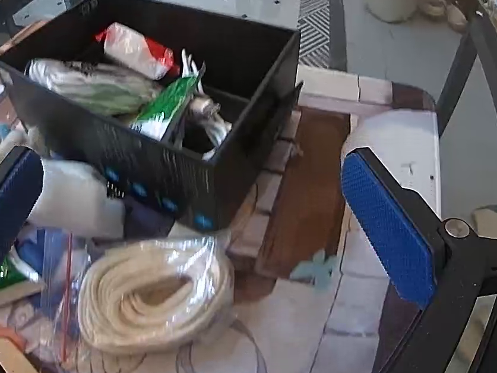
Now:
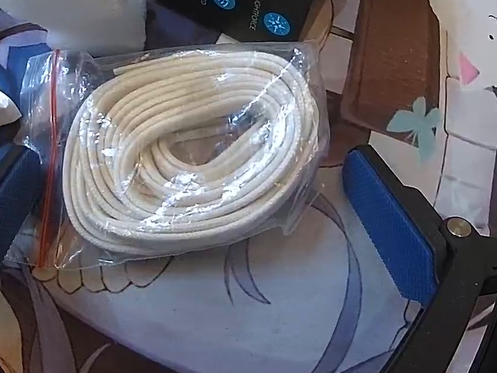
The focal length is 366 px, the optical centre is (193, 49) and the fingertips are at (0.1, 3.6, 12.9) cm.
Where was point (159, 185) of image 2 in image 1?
[133, 316]
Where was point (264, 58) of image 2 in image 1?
[191, 245]
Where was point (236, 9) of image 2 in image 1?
[179, 211]
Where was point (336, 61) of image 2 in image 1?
[256, 233]
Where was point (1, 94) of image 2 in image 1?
[32, 270]
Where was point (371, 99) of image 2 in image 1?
[279, 257]
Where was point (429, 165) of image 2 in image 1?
[323, 297]
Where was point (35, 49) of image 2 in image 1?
[56, 230]
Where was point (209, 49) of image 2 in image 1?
[161, 240]
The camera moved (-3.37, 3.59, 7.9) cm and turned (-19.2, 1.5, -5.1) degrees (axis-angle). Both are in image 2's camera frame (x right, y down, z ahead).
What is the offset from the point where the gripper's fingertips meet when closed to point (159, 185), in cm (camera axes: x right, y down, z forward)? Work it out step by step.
Match in image 1: (133, 316)
Lens distortion: too large to triangulate
Depth ~ 9.5 cm
Right of the camera ~ -0.9 cm
Down from the camera ~ 3.7 cm
From the fingertips = (right, down, depth) - fingertips = (-0.9, 3.7, 9.5) - (0.1, 3.6, 12.9) = (-1.0, 0.1, -3.4) cm
Would the fingertips close on that exact spot? maybe
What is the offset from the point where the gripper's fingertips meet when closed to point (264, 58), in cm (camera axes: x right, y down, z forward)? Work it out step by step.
Match in image 1: (191, 245)
Lens distortion: noticeable, but triangulation still works here
Without the rotation = (191, 245) rotated by (19.2, -1.5, 5.1) degrees = (172, 106)
Disparity in x = 172 - 264 = -92 px
Pixels from centre = 172 - 193 = -21 px
Depth = (focal length * move right - pixels from centre * move ahead) / disparity = (366 * (-3.37) - (-21) * 7.9) / (-92) = (-1233.42 - (-165.9)) / (-92) = -1067.52 / (-92) = 11.6 cm
Right of the camera = (x - centre x) * depth / focal length = (264 - 193) * 11.6 / 366 = 2.3 cm
Down from the camera = (y - centre y) * depth / focal length = (58 - 49) * 11.6 / 366 = 0.3 cm
From the fingertips = (right, down, depth) - fingertips = (2.3, 0.3, 11.6) - (0.1, 3.6, 12.9) = (2.2, -3.3, -1.3) cm
Would the fingertips close on that exact spot? no
